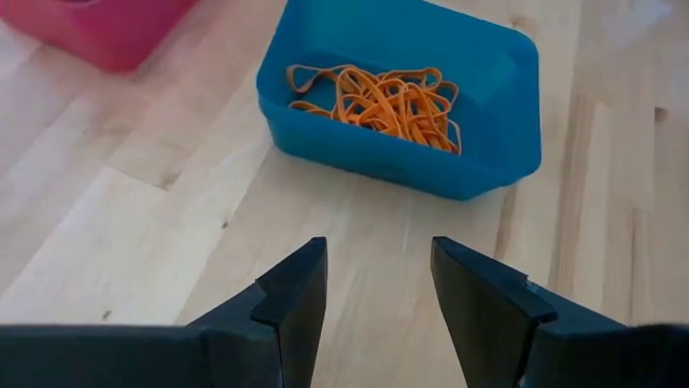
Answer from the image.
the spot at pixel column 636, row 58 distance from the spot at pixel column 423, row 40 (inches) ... 11
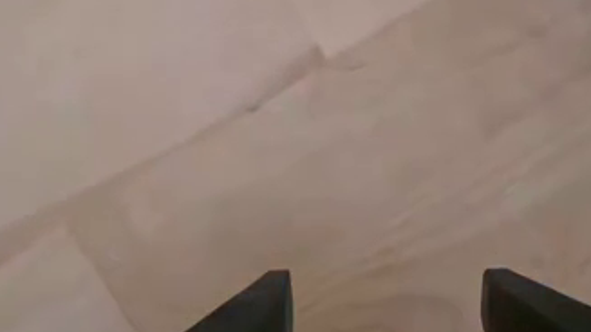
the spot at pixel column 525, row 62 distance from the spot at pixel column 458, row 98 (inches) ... 1
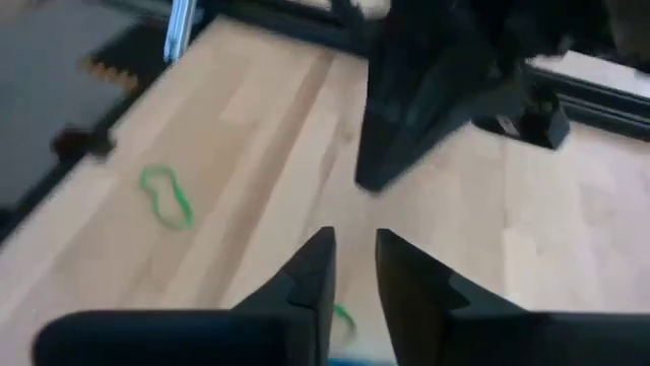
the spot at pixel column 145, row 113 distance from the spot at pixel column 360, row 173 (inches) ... 12
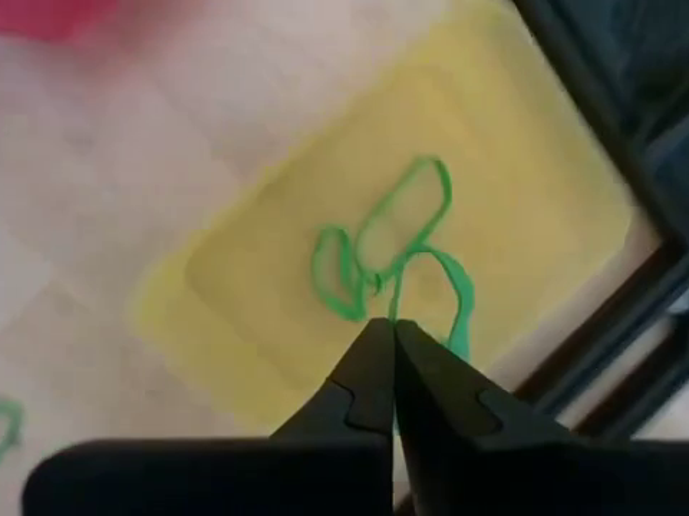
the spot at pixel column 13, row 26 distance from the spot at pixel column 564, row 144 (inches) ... 11
